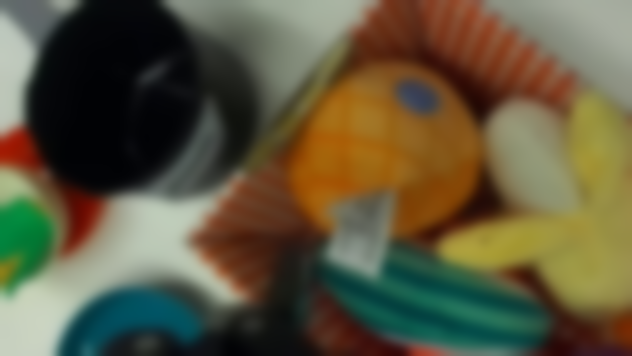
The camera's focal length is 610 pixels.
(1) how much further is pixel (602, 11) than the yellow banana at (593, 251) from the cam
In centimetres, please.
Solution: 8.6
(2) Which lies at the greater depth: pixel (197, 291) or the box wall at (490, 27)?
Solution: pixel (197, 291)
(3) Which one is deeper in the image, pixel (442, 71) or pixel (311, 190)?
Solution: pixel (442, 71)
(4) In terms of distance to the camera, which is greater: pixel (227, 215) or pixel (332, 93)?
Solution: pixel (227, 215)
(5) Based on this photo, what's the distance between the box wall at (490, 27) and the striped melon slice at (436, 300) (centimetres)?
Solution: 12.7
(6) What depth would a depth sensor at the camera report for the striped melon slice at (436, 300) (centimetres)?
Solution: 26.9
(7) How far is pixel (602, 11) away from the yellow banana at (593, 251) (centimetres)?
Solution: 16.4
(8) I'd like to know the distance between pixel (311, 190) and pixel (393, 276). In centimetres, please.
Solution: 5.9
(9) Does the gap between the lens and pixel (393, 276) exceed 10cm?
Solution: yes
